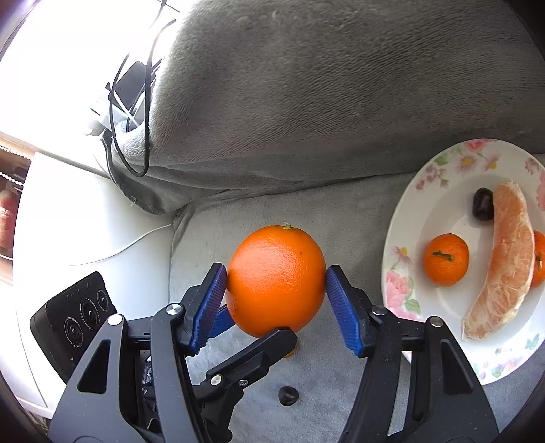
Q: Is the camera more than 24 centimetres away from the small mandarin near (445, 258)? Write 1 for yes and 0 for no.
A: 0
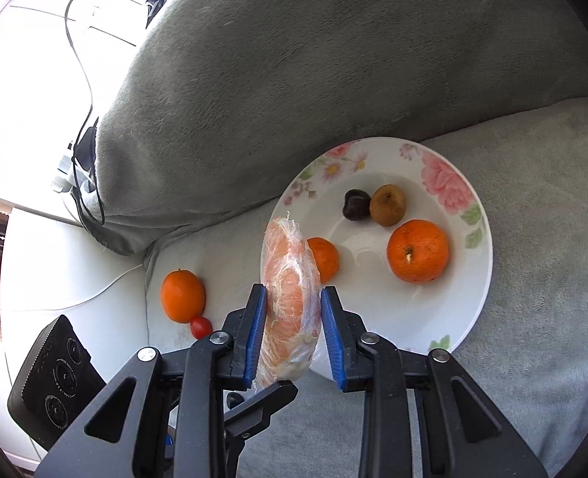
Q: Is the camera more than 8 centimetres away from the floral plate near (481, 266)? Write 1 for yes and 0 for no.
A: 1
